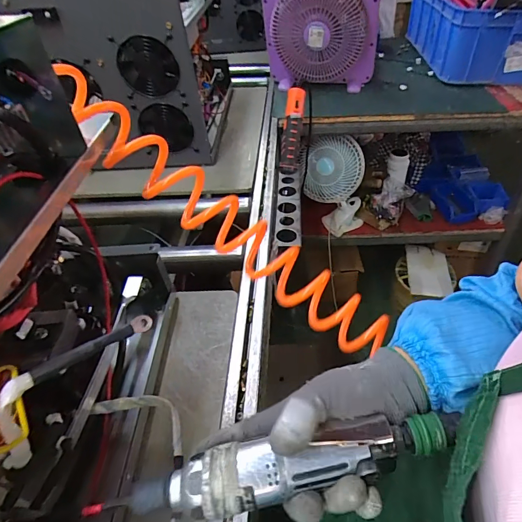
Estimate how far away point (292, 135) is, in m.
0.840
